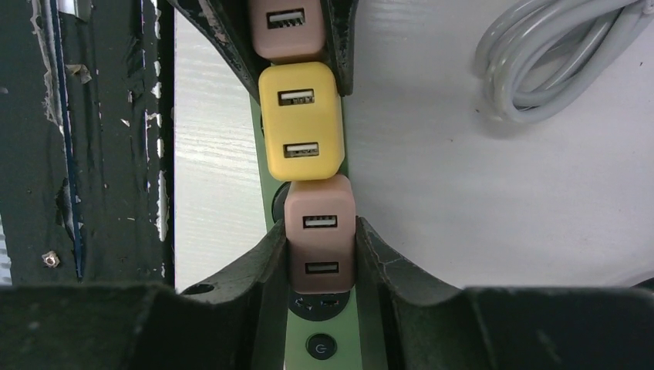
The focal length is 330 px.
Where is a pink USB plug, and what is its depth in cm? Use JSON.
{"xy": [318, 208], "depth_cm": 11.9}
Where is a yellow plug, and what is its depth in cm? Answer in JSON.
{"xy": [301, 100], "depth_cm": 11.3}
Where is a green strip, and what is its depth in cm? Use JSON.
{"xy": [342, 327], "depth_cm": 18.3}
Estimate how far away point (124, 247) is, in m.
0.221
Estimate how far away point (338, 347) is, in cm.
18.6
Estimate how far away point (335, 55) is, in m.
0.108
